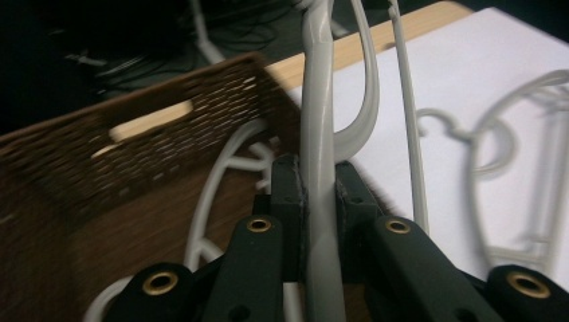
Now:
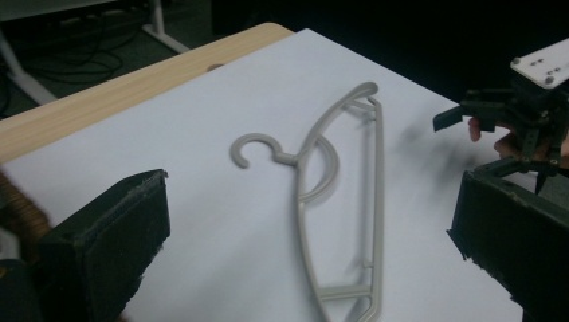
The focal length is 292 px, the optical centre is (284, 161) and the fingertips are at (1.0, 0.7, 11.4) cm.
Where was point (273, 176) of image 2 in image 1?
[447, 147]
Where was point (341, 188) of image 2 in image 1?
[516, 169]
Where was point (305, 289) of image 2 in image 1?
[474, 243]
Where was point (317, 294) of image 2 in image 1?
[485, 249]
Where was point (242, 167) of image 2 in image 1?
[420, 134]
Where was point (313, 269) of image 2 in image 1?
[483, 230]
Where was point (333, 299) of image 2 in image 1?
[501, 257]
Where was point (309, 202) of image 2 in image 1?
[482, 176]
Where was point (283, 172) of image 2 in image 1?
[458, 145]
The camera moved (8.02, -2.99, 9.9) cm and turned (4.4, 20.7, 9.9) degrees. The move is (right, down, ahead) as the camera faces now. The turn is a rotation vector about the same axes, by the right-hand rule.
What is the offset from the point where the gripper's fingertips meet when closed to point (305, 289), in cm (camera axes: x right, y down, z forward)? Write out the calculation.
In image 1: (474, 243)
Lens distortion: small
With the camera's turn undone = (474, 243) rotated by (-4.4, -20.7, -9.9) degrees = (361, 232)
Shift in y = 232 - 289 = -57 px
Pixels from centre = 232 - 161 = 71 px
Depth = (focal length * move down - pixels from centre * move ahead) / shift = (292 * (-2.99) - 71 * 9.9) / (-57) = (-873.08 - 702.9) / (-57) = -1575.98 / (-57) = 27.6 cm
Right of the camera = (x - centre x) * depth / focal length = (305 - 284) * 27.6 / 292 = 2.0 cm
Down from the camera = (y - centre y) * depth / focal length = (289 - 161) * 27.6 / 292 = 12.1 cm
From the fingertips = (right, down, depth) - fingertips = (2.0, 12.1, 27.6) - (1.0, 0.7, 11.4) = (1.0, 11.4, 16.2) cm
If I closed now, would that point be between the fingertips? no
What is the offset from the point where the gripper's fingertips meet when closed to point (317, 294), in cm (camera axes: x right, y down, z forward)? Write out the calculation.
In image 1: (485, 249)
Lens distortion: small
With the camera's turn undone = (485, 249) rotated by (-4.4, -20.7, -9.9) degrees = (370, 235)
Shift in y = 235 - 294 = -59 px
Pixels from centre = 235 - 161 = 74 px
Depth = (focal length * move down - pixels from centre * move ahead) / shift = (292 * (-2.99) - 74 * 9.9) / (-59) = (-873.08 - 732.6) / (-59) = -1605.68 / (-59) = 27.2 cm
Right of the camera = (x - centre x) * depth / focal length = (317 - 284) * 27.2 / 292 = 3.1 cm
Down from the camera = (y - centre y) * depth / focal length = (294 - 161) * 27.2 / 292 = 12.4 cm
From the fingertips = (right, down, depth) - fingertips = (3.1, 12.4, 27.2) - (1.0, 0.7, 11.4) = (2.1, 11.7, 15.8) cm
If I closed now, would that point be between the fingertips? no
